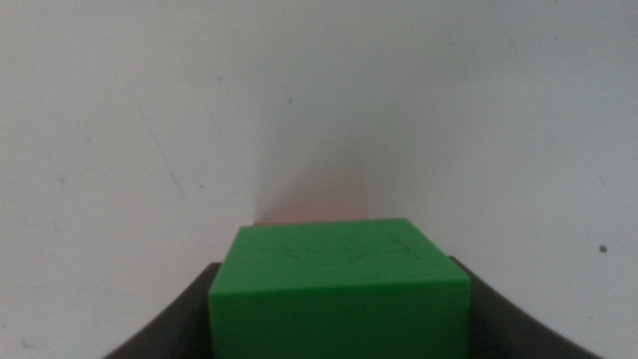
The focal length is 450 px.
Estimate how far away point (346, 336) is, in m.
0.13
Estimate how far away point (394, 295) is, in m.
0.13
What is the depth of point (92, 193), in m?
0.18
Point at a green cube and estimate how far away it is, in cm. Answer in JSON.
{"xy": [342, 289], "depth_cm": 13.2}
